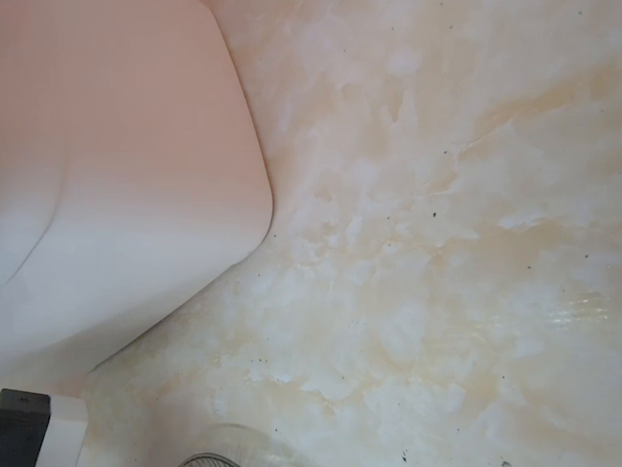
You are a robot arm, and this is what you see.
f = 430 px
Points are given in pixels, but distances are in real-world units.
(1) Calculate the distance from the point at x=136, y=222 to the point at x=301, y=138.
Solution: 11 centimetres.
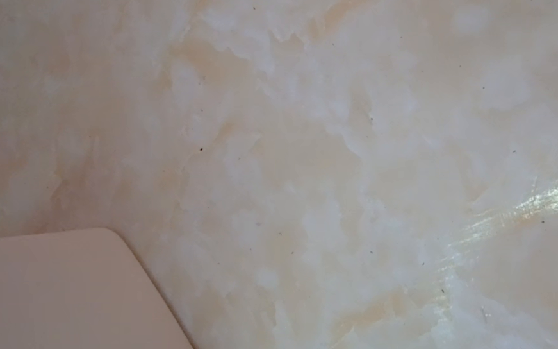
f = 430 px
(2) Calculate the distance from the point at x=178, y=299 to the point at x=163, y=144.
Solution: 10 centimetres.
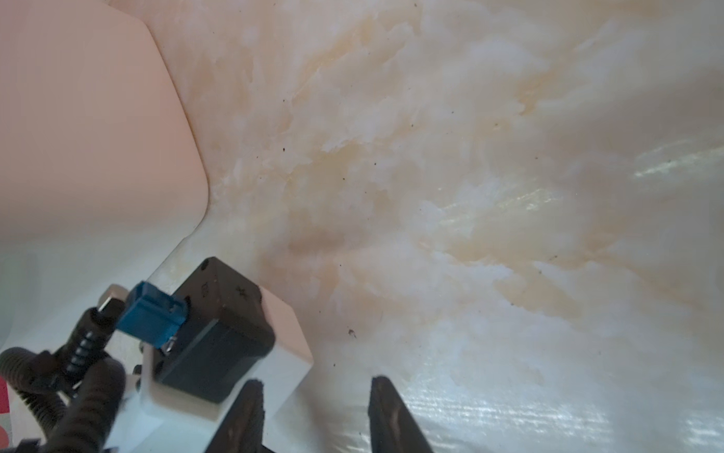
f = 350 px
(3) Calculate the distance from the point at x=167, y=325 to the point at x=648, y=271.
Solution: 16 centimetres.
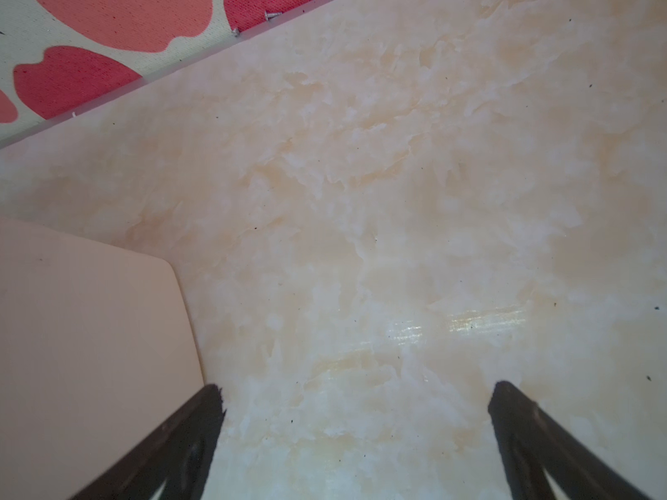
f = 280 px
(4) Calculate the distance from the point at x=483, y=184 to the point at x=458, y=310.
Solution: 10 centimetres.
